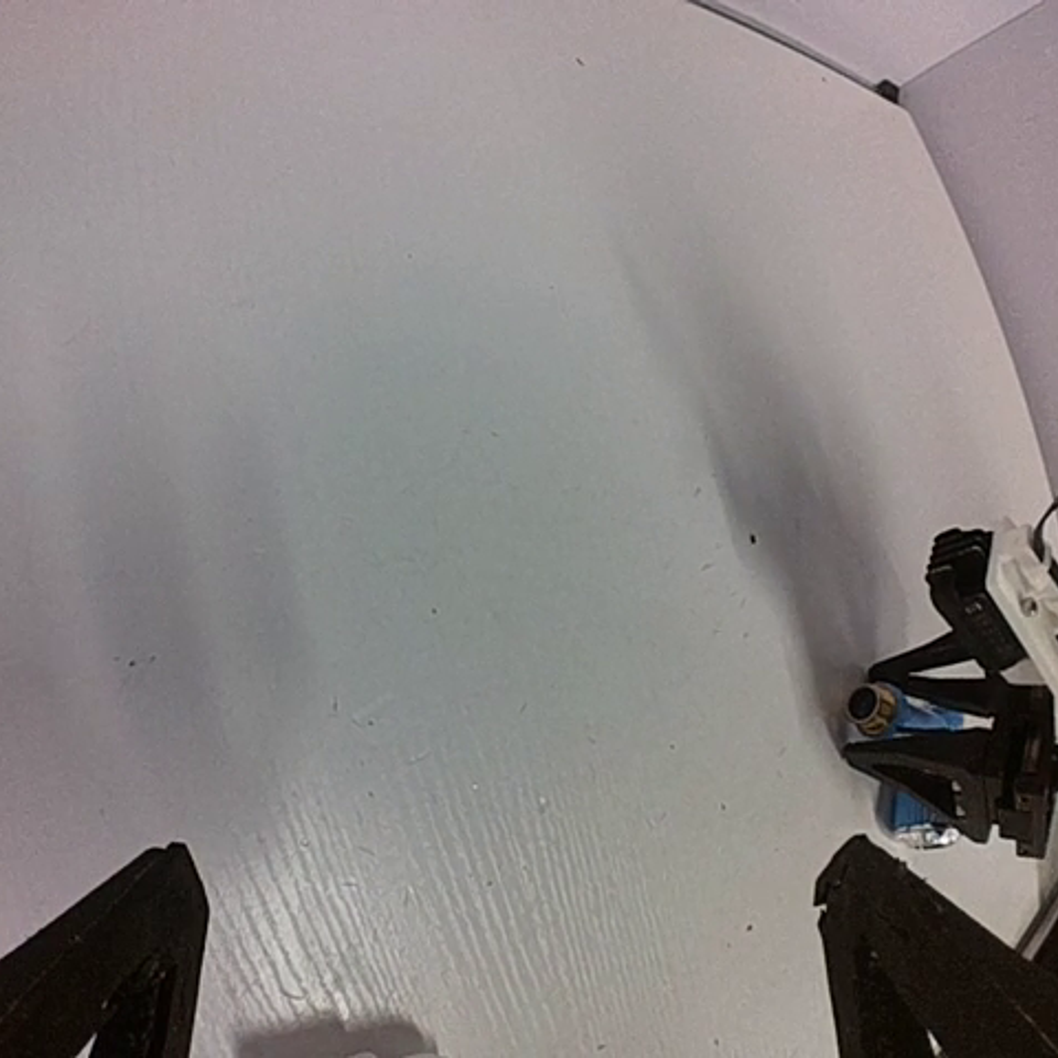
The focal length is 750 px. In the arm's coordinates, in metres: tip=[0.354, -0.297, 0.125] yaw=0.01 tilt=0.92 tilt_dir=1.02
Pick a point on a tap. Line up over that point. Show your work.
Tap: at (876, 708)
Where the gripper would land: (277, 809)
Offset right in the image ≈ 0.265 m
Offset up in the image ≈ 0.027 m
Image right, in the arm's axes = (cos(yaw), sin(yaw)) = (cos(0.01), sin(0.01)) = (1.000, 0.010)
Image up, in the arm's axes = (-sin(yaw), cos(yaw)) = (-0.010, 1.000)
Move = offset right * image right + offset up * image up = 0.265 * (1.000, 0.010) + 0.027 * (-0.010, 1.000) = (0.265, 0.030) m
New position = tip + move = (0.354, -0.297) + (0.265, 0.030) = (0.619, -0.267) m
Distance to move = sqrt(0.265^2 + 0.030^2) = 0.267 m
Lined up to begin with (within 0.02 m)? 0.267 >= 0.02, so no
